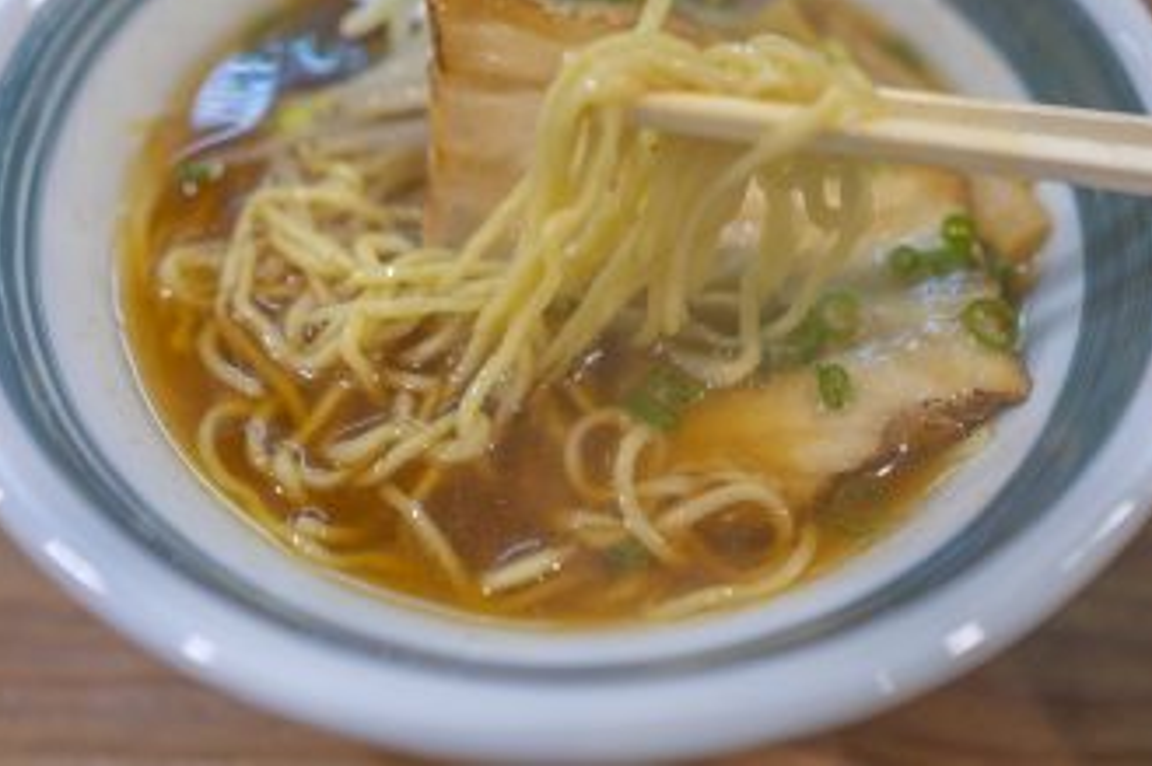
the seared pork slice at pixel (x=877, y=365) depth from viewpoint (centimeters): 38
